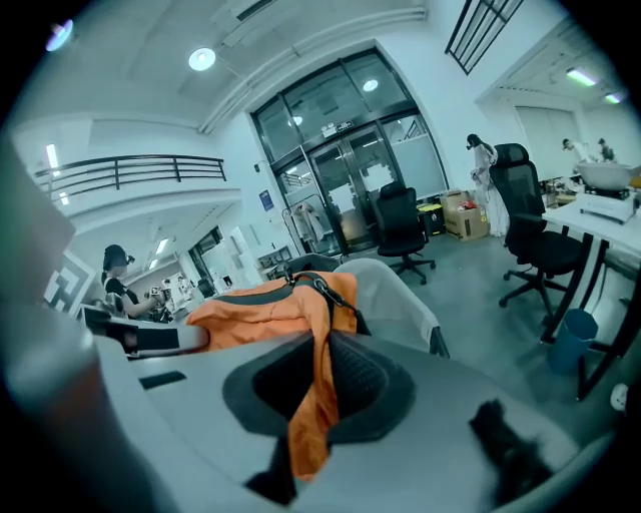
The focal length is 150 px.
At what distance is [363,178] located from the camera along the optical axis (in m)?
2.890

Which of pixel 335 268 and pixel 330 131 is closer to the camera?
pixel 335 268

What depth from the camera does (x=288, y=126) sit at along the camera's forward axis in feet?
9.673

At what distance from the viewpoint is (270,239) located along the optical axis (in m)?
3.667

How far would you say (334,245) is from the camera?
11.535 feet

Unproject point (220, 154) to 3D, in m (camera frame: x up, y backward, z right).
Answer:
(2.910, -3.314, -2.950)

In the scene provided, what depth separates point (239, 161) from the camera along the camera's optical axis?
10.578ft

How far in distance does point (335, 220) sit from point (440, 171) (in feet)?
8.078

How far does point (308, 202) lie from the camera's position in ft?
10.506

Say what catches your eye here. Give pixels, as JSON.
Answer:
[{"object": "bag", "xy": [269, 307]}, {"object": "fabric", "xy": [314, 401]}]

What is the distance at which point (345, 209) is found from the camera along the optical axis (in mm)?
3217

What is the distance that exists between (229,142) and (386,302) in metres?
5.016

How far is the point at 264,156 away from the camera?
3208 millimetres

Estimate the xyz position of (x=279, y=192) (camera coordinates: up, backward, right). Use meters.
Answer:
(1.570, -3.445, -1.094)

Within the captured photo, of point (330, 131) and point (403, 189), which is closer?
point (403, 189)

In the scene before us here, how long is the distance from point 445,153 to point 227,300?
358.7 cm

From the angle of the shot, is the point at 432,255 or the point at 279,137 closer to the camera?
the point at 432,255

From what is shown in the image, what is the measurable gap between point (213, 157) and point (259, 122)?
1.541 metres
